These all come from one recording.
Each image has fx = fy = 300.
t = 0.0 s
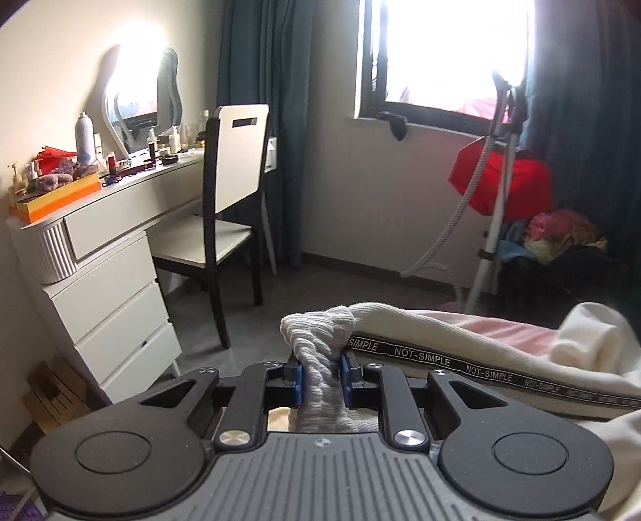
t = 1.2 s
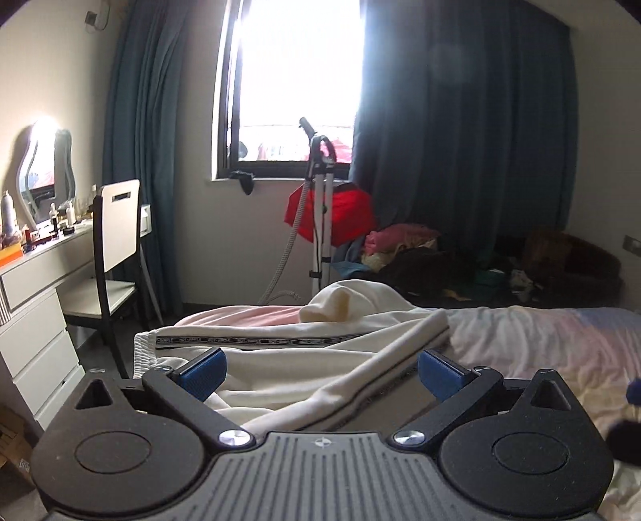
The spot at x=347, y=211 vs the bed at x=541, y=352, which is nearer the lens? The nearer to the camera, of the spot at x=347, y=211 and the bed at x=541, y=352, is the bed at x=541, y=352.
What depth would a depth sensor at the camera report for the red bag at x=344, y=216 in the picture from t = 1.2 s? From the lens, the red bag at x=344, y=216 in the picture from t = 1.2 s is about 132.2 centimetres away.
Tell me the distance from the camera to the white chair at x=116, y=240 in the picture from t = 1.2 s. The white chair at x=116, y=240 in the picture from t = 1.2 s sits 105.1 centimetres from the camera.
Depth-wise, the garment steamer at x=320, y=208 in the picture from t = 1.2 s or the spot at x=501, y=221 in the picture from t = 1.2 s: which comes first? For the garment steamer at x=320, y=208 in the picture from t = 1.2 s versus the spot at x=501, y=221 in the picture from t = 1.2 s, closer to the camera is the garment steamer at x=320, y=208 in the picture from t = 1.2 s.
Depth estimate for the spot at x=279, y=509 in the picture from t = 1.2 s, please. From where the picture was taken, the spot at x=279, y=509 in the picture from t = 1.2 s is about 4.1 centimetres away.
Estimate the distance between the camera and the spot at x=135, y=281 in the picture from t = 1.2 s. Seen from the camera, the spot at x=135, y=281 in the picture from t = 1.2 s lies at a depth of 133.2 centimetres.
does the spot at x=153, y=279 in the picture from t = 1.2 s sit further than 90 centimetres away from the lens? yes
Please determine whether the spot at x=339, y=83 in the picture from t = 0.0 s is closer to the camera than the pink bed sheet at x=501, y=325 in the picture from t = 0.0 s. no
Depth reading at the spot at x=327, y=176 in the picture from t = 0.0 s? The spot at x=327, y=176 in the picture from t = 0.0 s has a depth from the camera of 152.9 centimetres.
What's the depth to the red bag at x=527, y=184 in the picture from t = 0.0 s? From the lens, the red bag at x=527, y=184 in the picture from t = 0.0 s is about 85.9 centimetres away.
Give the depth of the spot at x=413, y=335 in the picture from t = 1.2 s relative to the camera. Relative to the camera, the spot at x=413, y=335 in the picture from t = 1.2 s sits at a depth of 46.5 centimetres.
